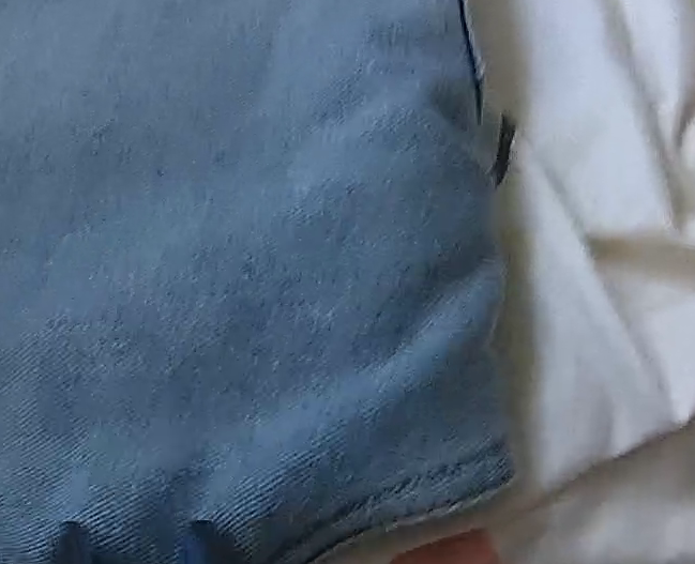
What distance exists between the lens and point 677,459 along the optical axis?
18.4 centimetres

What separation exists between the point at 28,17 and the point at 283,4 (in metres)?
0.07

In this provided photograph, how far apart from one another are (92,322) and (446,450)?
85mm

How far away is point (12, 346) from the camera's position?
0.17 meters

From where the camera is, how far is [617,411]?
18.2 cm

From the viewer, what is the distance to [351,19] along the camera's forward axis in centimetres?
19.3

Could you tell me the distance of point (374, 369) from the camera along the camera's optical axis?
17.4 centimetres

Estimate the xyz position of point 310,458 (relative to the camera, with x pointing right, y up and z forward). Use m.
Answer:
(-0.007, -0.037, 0.167)

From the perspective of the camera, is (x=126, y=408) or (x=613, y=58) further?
(x=613, y=58)

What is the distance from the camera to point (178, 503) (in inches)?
6.59

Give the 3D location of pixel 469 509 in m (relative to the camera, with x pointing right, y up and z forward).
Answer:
(0.032, -0.055, 0.192)

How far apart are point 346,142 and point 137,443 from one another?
0.273ft

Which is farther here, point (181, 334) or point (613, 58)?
point (613, 58)

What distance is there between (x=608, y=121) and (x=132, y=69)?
0.13 m

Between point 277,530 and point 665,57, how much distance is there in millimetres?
166

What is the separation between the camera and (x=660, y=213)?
0.19 meters

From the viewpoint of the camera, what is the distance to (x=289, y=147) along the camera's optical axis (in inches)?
7.30

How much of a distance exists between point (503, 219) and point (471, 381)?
4.7cm

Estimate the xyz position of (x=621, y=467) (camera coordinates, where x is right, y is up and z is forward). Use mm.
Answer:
(70, -43, 186)

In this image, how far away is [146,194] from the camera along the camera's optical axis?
0.606 feet

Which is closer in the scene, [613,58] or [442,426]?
[442,426]
